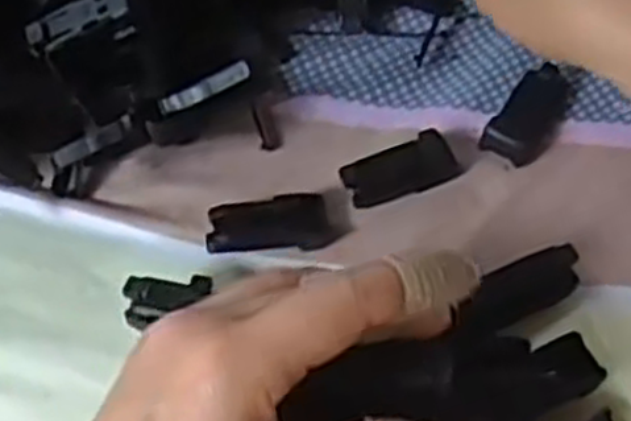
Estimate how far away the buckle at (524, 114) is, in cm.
41.5
